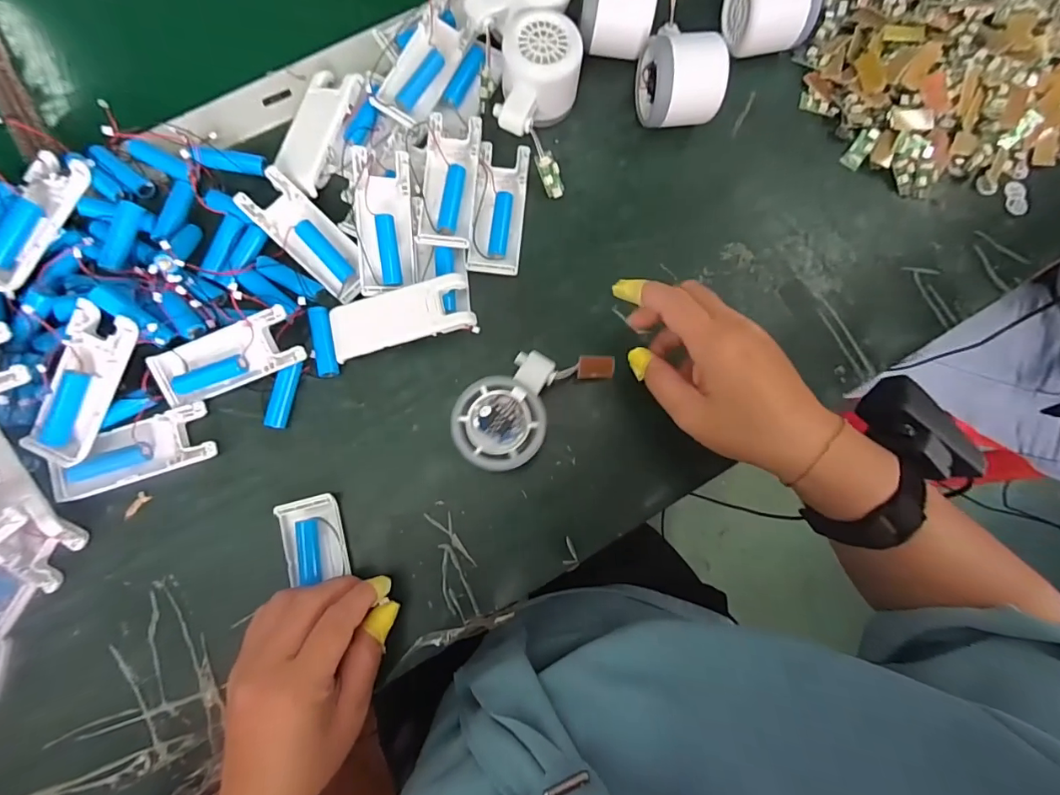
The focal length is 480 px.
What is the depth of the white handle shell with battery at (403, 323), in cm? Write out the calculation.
Opposite edges: (331, 334), (466, 297)
Real size ≈ 10.1 cm
Size in pixels = √((466 - 331)² + (334 - 297)²) = 140 px
Distance = focal length · real size / size in pixels = 480 · 10.1 / 140 = 34.6 cm
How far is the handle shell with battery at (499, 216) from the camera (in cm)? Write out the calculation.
Opposite edges: (519, 146), (505, 275)
Real size ≈ 10.1 cm
Size in pixels = √((519 - 505)² + (275 - 146)²) = 130 px
Distance = focal length · real size / size in pixels = 480 · 10.1 / 130 = 37.3 cm
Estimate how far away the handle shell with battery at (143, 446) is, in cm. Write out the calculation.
Opposite edges: (53, 494), (215, 441)
Real size ≈ 11.7 cm
Size in pixels = √((215 - 53)² + (494 - 441)²) = 170 px
Distance = focal length · real size / size in pixels = 480 · 11.7 / 170 = 33.0 cm
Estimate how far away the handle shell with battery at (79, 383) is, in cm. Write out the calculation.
Opposite edges: (121, 316), (59, 466)
Real size ≈ 10.9 cm
Size in pixels = √((121 - 59)² + (466 - 316)²) = 162 px
Distance = focal length · real size / size in pixels = 480 · 10.9 / 162 = 32.3 cm
